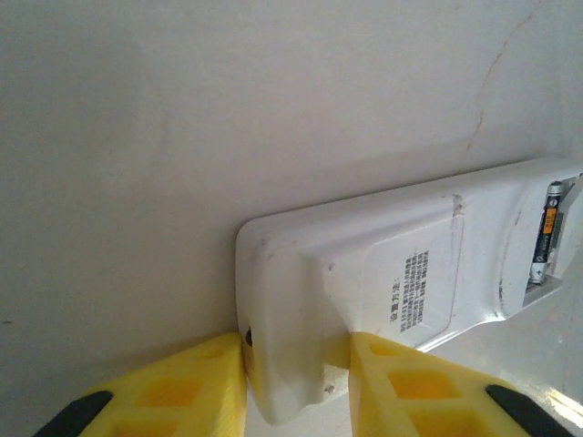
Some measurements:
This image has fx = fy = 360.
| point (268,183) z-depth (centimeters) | 8 |
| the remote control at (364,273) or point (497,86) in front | remote control at (364,273) |
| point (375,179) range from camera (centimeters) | 10 |
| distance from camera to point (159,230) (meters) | 0.07 |
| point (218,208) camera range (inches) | 3 |
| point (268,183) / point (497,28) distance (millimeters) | 93 |
